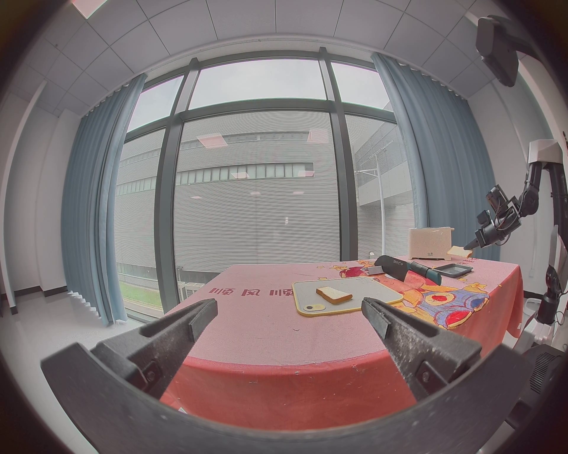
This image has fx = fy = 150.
the grey cutting board at pixel (367, 289) depth (centimetres): 37
the spot at (381, 169) depth (centimetres): 115
the spot at (182, 142) camera depth (centimetres): 118
